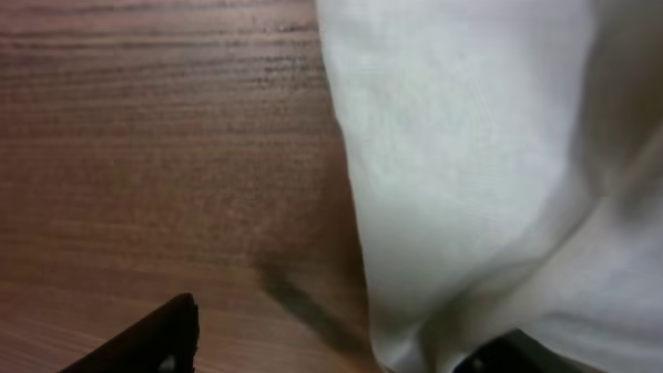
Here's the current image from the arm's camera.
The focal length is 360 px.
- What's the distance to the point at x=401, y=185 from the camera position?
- The depth is 3.4 in.
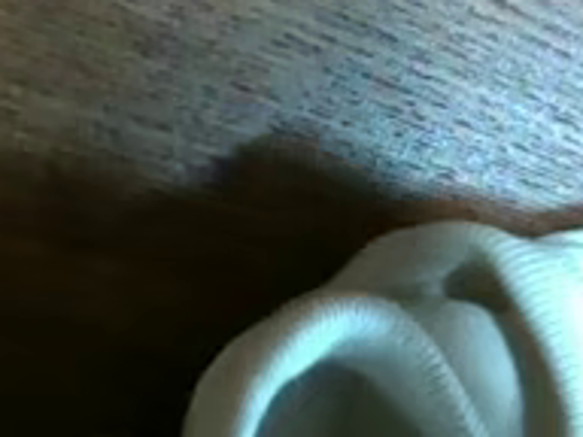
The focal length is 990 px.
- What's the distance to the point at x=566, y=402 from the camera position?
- The depth is 4.0 in.
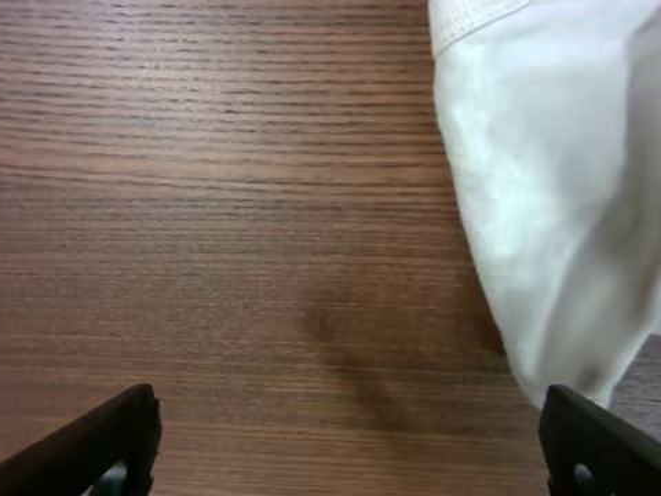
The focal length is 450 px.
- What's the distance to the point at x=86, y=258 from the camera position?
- The depth is 6.3 in.
